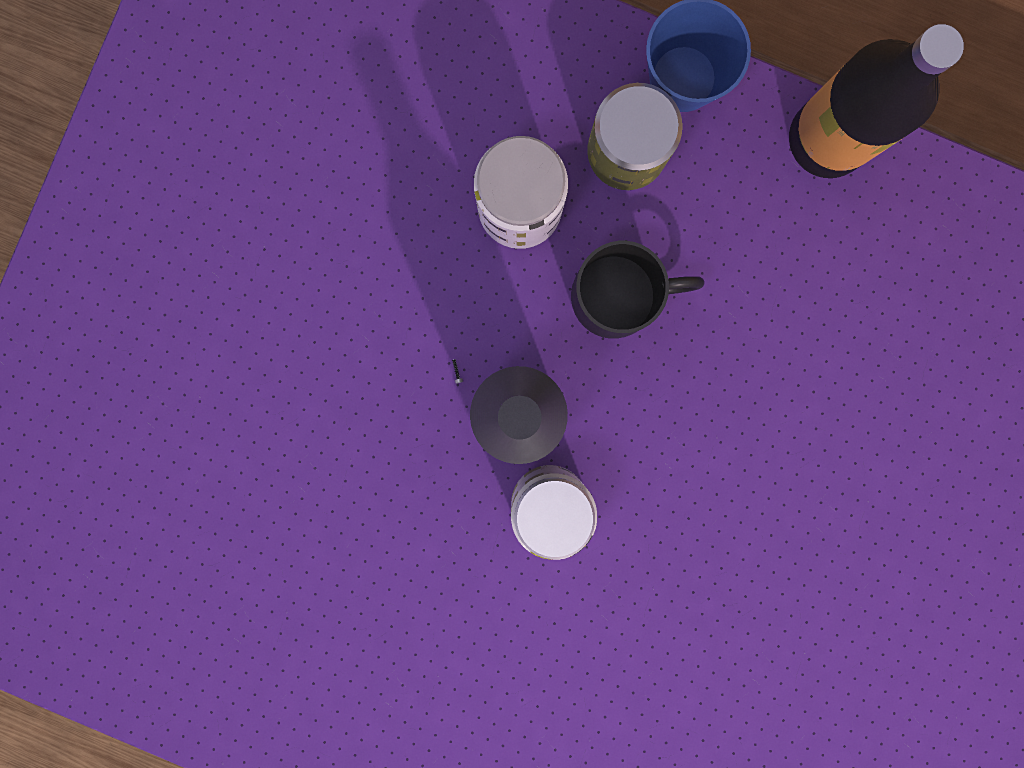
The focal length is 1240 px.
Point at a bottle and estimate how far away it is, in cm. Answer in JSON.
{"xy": [872, 102], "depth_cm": 94.2}
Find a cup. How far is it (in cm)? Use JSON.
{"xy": [697, 52], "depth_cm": 115.0}
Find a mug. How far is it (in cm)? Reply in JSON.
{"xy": [624, 289], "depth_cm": 114.8}
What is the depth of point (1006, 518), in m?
1.149
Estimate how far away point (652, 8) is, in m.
1.914
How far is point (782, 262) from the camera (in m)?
1.152
